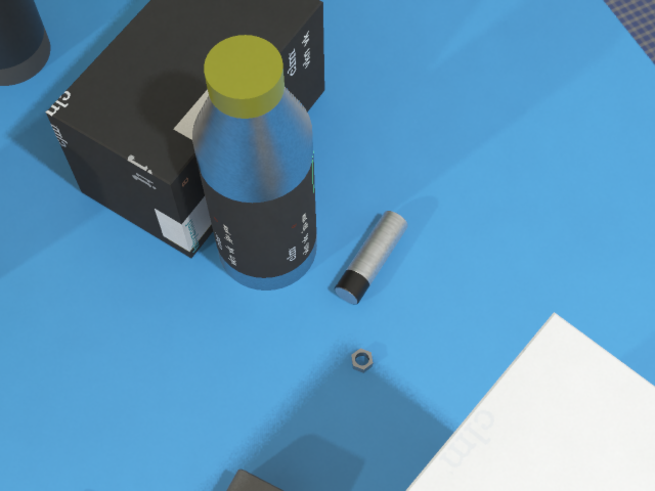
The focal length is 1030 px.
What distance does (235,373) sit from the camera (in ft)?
1.625

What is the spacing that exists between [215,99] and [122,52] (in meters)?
0.115

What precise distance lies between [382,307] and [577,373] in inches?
7.99

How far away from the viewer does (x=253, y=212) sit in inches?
17.39

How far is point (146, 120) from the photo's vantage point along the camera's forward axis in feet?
1.546

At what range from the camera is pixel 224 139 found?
0.409 meters

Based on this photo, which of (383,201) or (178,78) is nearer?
(178,78)

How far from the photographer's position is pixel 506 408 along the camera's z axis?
0.309 m

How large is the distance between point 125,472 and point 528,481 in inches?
9.23

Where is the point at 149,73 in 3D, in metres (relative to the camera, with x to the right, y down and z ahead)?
(-0.083, -0.081, 0.483)

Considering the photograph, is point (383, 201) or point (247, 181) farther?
point (383, 201)

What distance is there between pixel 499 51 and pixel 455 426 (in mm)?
222

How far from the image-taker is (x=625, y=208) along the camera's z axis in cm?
53.4

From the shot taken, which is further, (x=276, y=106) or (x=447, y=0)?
(x=447, y=0)

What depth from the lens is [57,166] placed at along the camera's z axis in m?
0.549

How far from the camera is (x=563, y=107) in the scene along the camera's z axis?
56.3 cm

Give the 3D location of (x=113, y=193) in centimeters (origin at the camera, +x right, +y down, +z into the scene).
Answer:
(-10.6, -2.6, 51.2)
